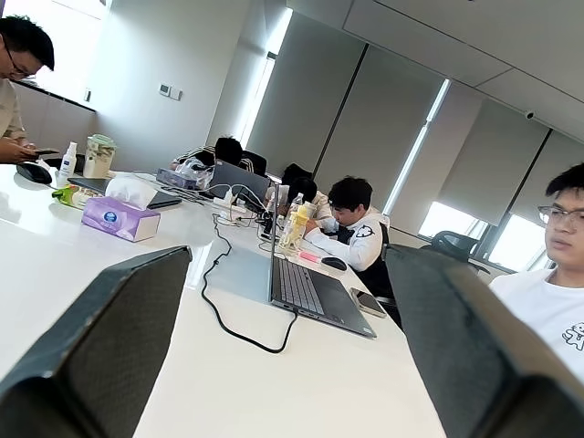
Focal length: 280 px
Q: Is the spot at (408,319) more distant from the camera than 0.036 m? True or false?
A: True
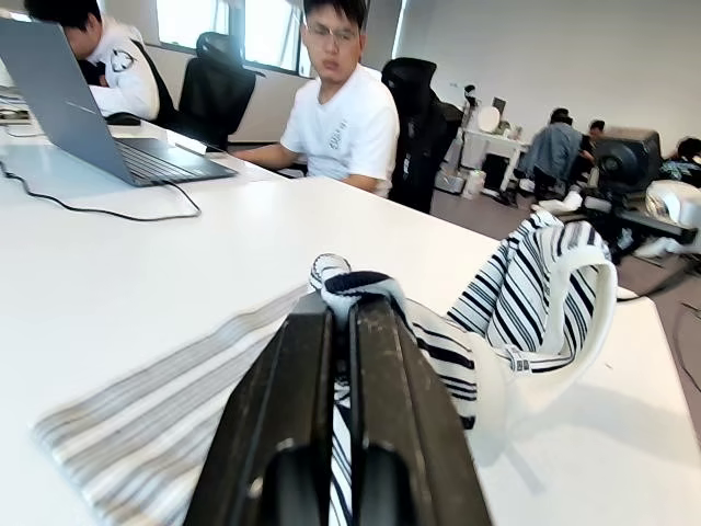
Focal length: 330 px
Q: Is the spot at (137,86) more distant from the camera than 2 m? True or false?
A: False
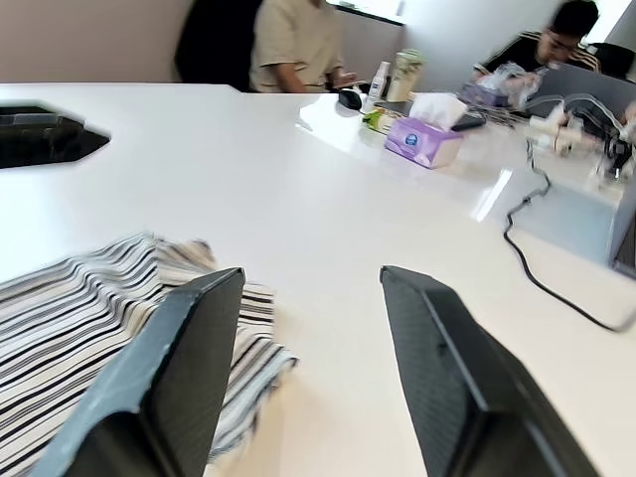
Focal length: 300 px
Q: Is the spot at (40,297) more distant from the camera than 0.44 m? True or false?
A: False
